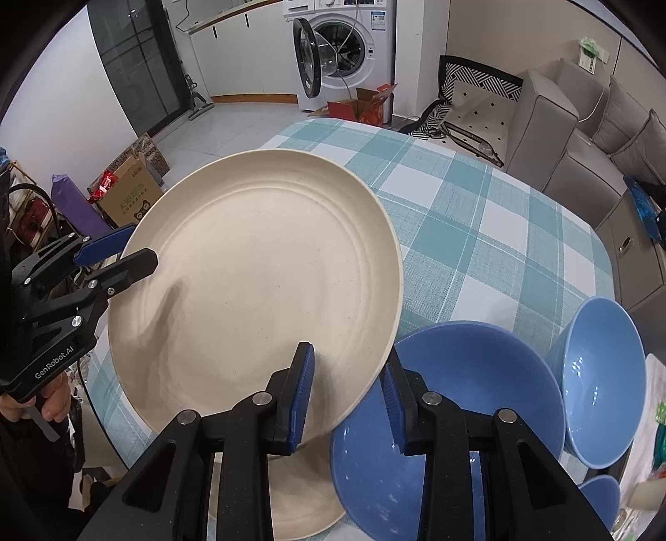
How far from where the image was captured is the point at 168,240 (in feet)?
0.531

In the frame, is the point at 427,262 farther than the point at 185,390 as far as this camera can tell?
Yes

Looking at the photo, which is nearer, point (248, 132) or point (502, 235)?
point (502, 235)

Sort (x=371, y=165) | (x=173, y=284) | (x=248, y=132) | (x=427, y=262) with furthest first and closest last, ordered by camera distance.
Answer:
(x=248, y=132)
(x=371, y=165)
(x=427, y=262)
(x=173, y=284)

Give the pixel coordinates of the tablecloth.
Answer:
[479, 216]

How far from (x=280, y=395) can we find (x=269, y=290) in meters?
0.085

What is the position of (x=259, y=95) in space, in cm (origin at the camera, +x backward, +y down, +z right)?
(-148.6, -150.0, -66.3)

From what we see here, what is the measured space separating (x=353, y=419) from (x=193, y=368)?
0.355 ft

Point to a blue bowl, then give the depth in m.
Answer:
[469,400], 0.186 m

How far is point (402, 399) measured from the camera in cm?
7.8

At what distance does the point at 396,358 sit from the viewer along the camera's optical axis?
10.6cm

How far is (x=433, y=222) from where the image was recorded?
0.312 m

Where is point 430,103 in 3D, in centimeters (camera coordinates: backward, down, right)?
(-120.3, -113.5, 52.2)

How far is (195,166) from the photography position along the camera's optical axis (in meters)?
1.202

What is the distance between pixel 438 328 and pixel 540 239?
0.283 m

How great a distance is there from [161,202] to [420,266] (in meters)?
0.266

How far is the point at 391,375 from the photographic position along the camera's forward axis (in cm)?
9.4

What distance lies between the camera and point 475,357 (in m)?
0.166

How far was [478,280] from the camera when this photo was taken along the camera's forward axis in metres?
0.271
